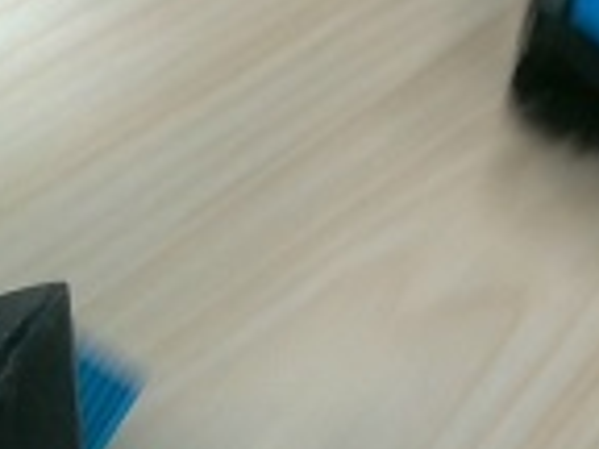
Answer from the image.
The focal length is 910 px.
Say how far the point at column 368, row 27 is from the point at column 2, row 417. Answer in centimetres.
15.8
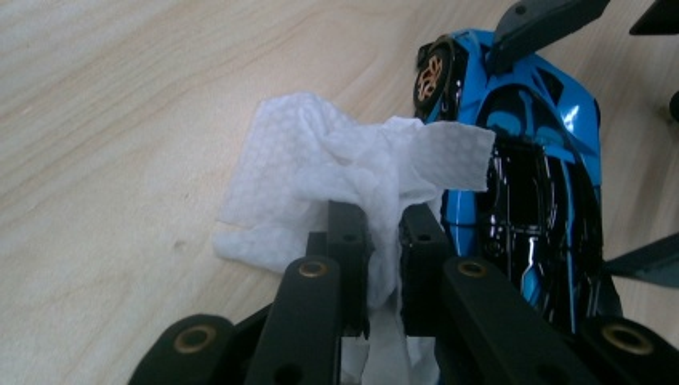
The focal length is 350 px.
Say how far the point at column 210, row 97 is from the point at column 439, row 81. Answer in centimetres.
7.7
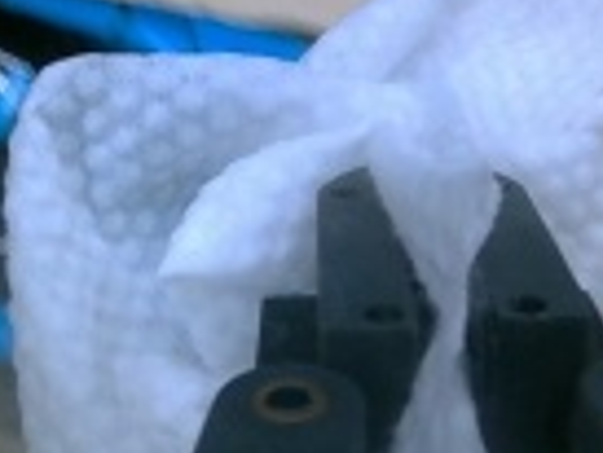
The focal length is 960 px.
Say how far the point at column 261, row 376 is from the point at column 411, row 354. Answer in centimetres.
1.1
